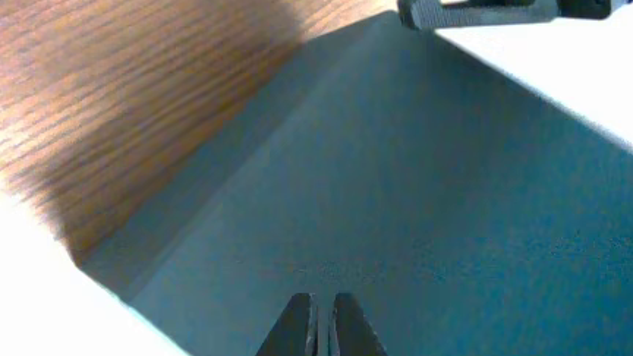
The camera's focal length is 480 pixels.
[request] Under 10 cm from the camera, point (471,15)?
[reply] no
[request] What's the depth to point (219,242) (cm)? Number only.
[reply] 20.2
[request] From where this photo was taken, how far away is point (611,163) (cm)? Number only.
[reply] 24.9
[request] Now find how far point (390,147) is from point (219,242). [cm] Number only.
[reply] 9.8
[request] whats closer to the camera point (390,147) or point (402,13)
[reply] point (402,13)
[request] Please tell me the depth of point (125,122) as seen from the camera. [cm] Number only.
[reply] 25.7
